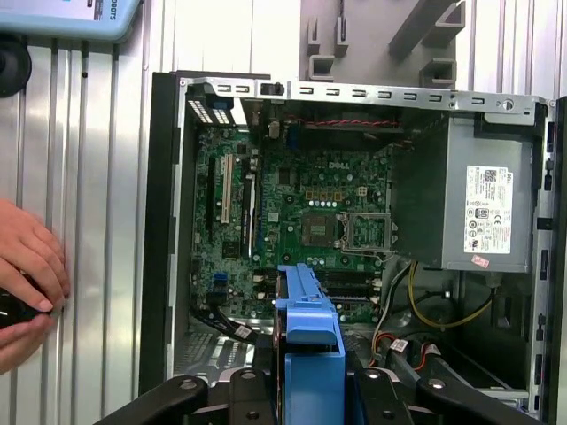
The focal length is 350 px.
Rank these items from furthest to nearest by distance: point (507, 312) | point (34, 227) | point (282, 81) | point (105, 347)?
point (105, 347) > point (34, 227) > point (507, 312) > point (282, 81)

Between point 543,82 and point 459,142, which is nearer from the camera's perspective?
point 459,142

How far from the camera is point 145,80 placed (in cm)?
46.7

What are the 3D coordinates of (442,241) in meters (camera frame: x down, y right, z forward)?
(0.022, 0.144, 0.313)

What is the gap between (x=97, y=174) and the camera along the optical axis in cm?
46.5

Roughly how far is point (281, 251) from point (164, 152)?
0.210 meters

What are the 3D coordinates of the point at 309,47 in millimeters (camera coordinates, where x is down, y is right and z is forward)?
(-215, 36, 444)

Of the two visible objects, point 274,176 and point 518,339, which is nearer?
point 518,339

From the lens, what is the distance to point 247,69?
46.9 cm

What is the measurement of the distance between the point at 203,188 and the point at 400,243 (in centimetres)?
25.1

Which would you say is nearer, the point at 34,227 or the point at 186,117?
the point at 186,117

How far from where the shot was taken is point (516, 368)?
12.81 inches

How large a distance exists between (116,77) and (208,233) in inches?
9.62

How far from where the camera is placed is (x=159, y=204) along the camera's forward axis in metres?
0.291

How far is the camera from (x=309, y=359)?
0.126 metres

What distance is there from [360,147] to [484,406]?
30.7 centimetres

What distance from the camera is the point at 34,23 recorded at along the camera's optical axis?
42.8 cm

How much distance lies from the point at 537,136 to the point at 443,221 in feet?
0.363

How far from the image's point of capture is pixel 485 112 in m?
0.301

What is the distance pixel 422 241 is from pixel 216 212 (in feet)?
0.798

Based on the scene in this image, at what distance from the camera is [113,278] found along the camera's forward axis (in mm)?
465

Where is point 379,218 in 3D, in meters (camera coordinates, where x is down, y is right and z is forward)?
(0.002, 0.126, 0.450)

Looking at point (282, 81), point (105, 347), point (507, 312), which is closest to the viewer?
point (282, 81)
